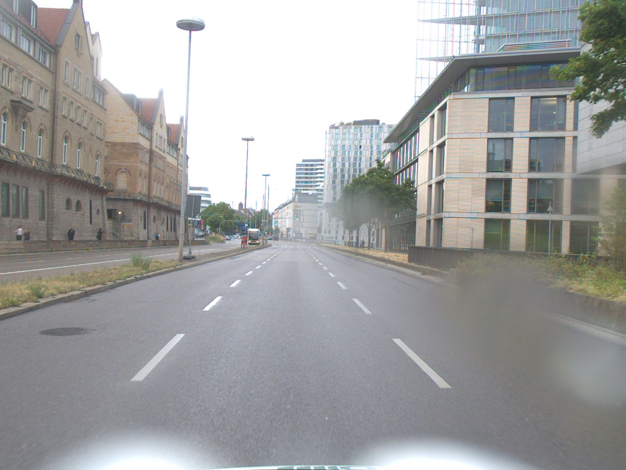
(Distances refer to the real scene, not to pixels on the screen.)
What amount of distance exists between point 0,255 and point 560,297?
3220 centimetres

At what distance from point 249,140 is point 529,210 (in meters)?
31.5

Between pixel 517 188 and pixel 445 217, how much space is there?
23.3 ft

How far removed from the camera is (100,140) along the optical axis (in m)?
66.5

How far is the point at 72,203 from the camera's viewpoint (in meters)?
56.8

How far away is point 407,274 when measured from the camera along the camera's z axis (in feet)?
85.9

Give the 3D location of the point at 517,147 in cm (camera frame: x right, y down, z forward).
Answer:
(1925, -787, 5995)

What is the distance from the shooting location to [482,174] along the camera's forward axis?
60.9 meters

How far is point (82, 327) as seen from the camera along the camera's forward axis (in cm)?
994

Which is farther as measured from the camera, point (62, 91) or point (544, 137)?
point (544, 137)

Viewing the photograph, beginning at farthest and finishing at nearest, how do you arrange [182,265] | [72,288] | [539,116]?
1. [539,116]
2. [182,265]
3. [72,288]

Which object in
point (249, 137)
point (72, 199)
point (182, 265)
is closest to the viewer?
point (182, 265)

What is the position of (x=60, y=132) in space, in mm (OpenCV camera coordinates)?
(-21733, -8397, 53587)

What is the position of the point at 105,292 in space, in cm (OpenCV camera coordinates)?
(-536, 142, 1622)

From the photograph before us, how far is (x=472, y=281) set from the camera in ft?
60.4

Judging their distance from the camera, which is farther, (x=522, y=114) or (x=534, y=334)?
(x=522, y=114)

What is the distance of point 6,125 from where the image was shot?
45518 millimetres

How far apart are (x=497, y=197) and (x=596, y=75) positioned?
46.7 metres

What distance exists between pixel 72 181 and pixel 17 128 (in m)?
10.0

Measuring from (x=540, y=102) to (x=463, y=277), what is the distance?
45.6 meters

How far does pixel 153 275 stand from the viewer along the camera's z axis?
879 inches

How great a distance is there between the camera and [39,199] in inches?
1994

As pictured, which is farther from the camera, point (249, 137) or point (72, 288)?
point (249, 137)
